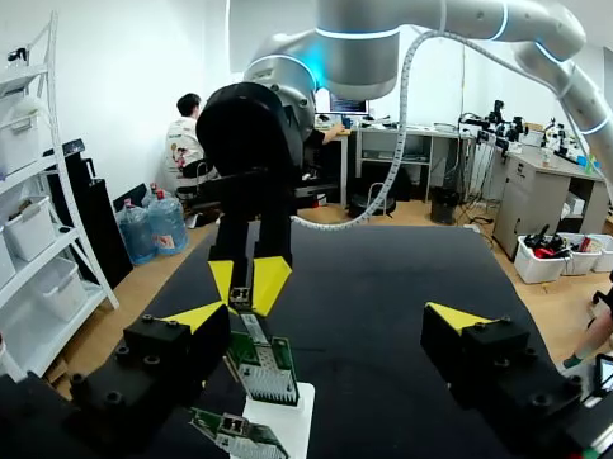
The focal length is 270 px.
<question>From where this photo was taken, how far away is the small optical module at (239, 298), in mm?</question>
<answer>175 mm</answer>
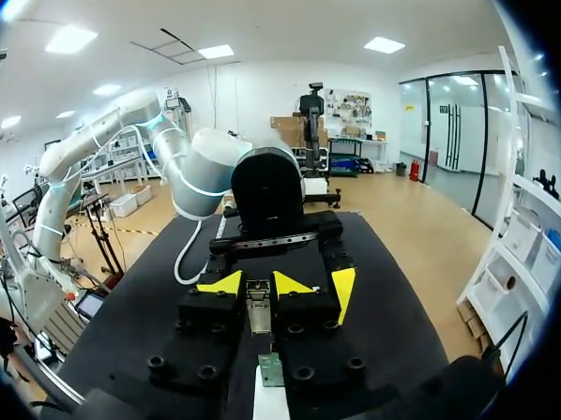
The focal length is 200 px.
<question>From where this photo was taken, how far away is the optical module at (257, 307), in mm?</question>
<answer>104 mm</answer>
